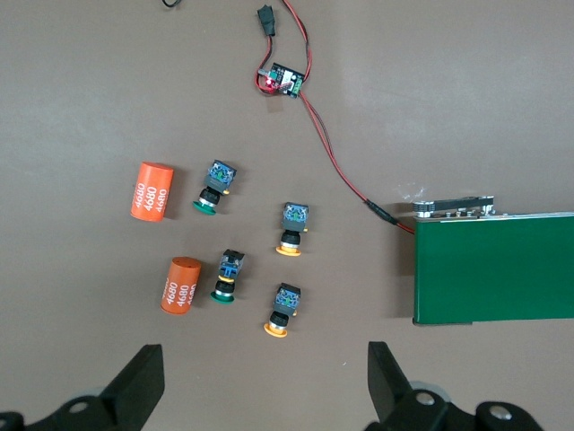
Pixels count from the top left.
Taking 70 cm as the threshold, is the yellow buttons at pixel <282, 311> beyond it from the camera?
No.
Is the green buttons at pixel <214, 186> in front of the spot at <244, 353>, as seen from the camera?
Yes.
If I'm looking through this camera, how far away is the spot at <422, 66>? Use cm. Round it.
Depth: 50 cm.
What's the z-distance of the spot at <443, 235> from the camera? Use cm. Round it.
The depth is 47 cm.
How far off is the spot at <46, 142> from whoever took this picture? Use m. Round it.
Depth: 0.53 m.
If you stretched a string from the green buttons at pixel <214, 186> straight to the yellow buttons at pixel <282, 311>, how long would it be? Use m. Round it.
Around 0.22 m.
